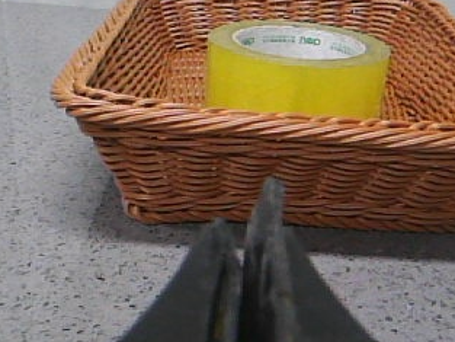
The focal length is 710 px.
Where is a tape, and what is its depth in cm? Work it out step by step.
Position in the image: (266, 66)
Edges: (208, 62), (385, 72)
Apparent size = √((385 - 208)² + (72 - 62)²) = 177 px
Real size ≈ 10.3 cm
Distance from the camera = focal length × real size / apparent size = 710 × 10.3 / 177 = 41.3 cm
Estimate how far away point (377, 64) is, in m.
0.408
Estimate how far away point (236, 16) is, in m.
0.606
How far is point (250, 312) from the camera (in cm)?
10.6
